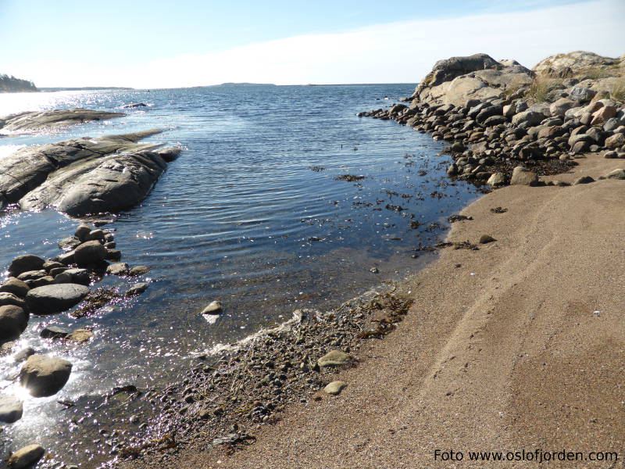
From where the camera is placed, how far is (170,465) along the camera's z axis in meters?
4.41

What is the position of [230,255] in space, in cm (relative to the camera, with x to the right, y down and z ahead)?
(-217, 57, 968)

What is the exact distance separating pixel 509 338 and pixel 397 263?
3696mm

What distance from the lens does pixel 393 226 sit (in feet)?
36.7

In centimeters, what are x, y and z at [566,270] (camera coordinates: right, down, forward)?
(492, 71, 708)

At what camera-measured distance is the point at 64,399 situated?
215 inches

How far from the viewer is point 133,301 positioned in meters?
7.85

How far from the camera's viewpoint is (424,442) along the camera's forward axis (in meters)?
4.05

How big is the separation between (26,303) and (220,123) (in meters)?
36.5

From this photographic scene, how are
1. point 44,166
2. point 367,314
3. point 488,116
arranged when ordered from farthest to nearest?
1. point 488,116
2. point 44,166
3. point 367,314

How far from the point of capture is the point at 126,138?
25.4m

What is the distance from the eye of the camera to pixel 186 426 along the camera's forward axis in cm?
493

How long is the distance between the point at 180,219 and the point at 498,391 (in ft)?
35.9

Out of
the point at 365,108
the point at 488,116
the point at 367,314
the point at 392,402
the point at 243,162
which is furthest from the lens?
the point at 365,108

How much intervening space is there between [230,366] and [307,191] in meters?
10.1

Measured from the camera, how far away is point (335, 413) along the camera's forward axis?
4.84 m

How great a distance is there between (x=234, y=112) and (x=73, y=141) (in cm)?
3849

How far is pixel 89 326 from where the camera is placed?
716 centimetres

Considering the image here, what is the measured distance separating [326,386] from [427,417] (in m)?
1.54

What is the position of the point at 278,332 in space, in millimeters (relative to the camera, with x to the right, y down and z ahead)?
(-622, 1794, 6672)

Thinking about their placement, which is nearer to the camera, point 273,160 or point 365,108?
point 273,160

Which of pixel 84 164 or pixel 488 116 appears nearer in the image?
pixel 84 164

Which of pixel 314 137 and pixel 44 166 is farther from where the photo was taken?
pixel 314 137
